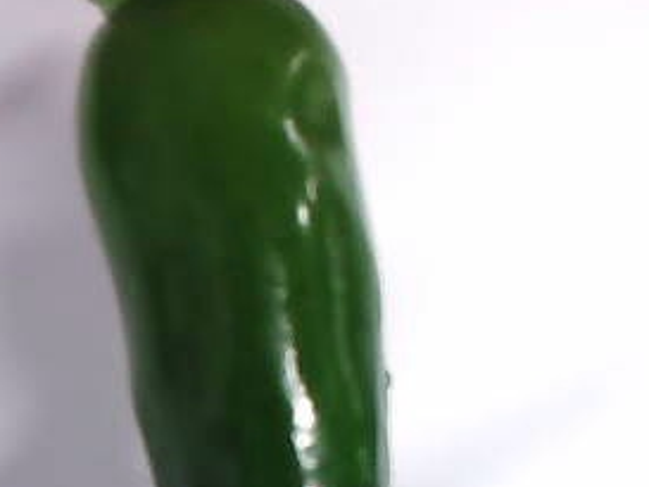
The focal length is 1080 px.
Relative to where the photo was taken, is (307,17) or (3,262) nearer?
(307,17)

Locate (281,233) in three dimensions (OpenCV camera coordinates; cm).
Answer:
(-0.4, -0.1, 10.9)

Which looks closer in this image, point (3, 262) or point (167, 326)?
point (167, 326)

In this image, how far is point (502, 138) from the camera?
221 millimetres

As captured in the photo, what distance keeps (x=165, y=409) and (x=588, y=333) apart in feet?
0.420

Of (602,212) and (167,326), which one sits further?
(602,212)

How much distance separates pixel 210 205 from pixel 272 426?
23mm

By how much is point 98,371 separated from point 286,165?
10.0cm

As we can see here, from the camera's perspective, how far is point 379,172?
21.4cm

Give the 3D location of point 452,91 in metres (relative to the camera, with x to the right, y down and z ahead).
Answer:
(0.025, -0.030, 0.220)

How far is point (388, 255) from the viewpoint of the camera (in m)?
0.212

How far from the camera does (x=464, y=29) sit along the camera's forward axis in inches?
8.78

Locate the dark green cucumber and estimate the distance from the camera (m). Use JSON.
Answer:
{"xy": [241, 300], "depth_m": 0.109}

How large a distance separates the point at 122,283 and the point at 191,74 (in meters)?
0.023

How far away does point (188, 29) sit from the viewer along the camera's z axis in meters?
0.110

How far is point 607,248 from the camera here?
22.3cm

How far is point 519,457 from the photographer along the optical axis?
0.212 meters

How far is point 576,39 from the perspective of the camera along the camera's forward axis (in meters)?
0.228
